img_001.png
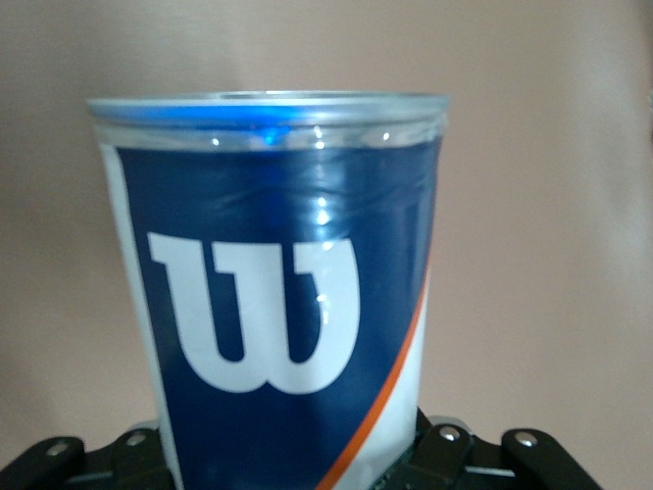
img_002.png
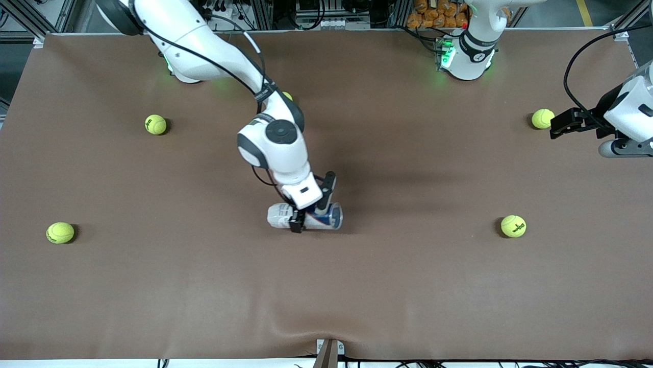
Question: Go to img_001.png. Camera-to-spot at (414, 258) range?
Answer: 10.9cm

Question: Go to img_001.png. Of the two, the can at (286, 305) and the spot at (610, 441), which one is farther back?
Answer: the spot at (610, 441)

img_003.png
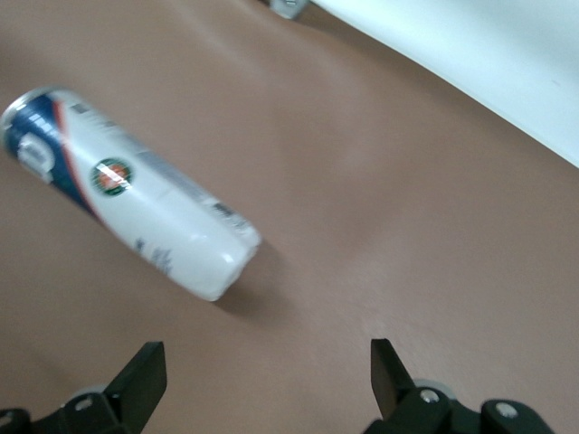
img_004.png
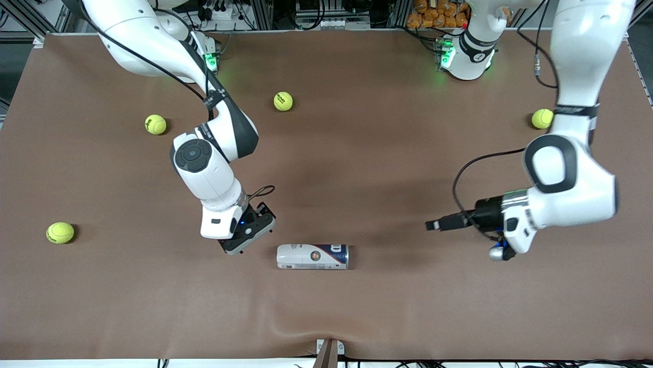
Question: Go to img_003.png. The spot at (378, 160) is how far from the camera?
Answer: 34.7cm

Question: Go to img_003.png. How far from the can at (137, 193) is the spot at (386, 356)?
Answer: 20.3cm

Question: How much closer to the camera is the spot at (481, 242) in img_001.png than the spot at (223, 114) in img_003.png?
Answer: 6.2cm

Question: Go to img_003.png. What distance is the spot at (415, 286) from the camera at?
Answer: 33.1cm

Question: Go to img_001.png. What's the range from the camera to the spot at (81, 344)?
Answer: 21.3cm

